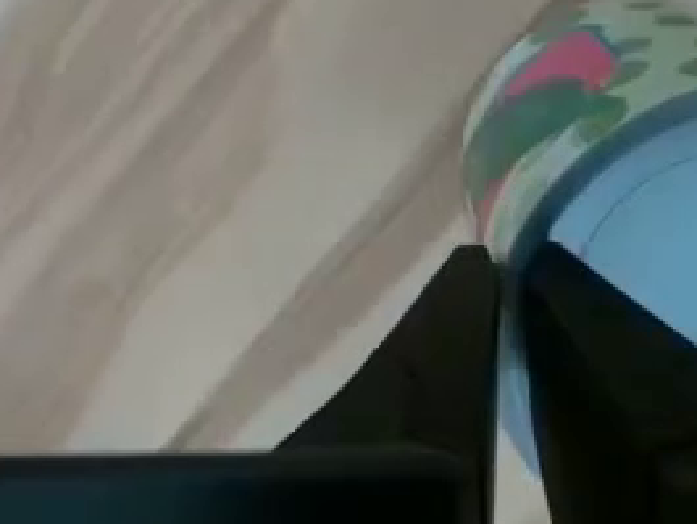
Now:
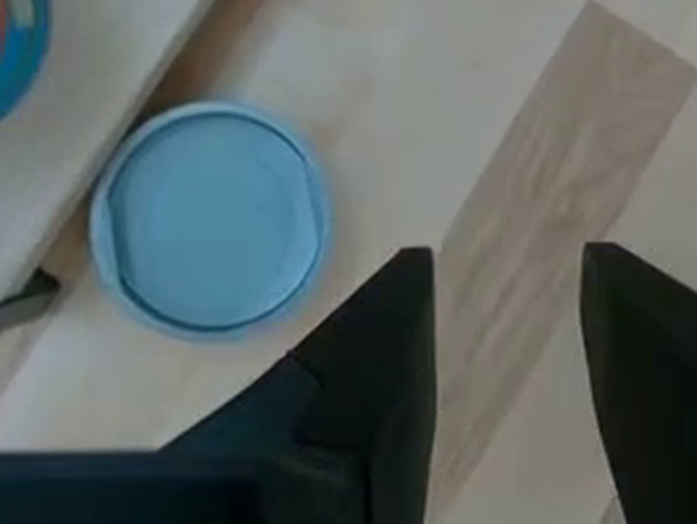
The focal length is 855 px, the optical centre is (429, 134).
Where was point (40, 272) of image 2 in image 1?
out of view
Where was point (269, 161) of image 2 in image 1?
out of view
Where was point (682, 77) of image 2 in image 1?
out of view
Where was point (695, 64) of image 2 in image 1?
out of view
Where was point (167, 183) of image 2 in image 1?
out of view
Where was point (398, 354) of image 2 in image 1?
on the gripper
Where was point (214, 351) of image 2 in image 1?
out of view
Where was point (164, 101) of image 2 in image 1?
out of view
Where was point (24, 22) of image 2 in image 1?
out of view
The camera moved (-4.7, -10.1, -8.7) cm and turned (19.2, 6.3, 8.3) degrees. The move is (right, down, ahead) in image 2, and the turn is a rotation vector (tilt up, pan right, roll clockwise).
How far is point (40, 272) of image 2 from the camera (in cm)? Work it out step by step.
Same point in image 1: out of view, so can't triangulate
Depth ~ 25.2 cm
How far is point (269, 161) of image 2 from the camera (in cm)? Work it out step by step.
Same point in image 1: out of view, so can't triangulate
Depth ~ 24.1 cm
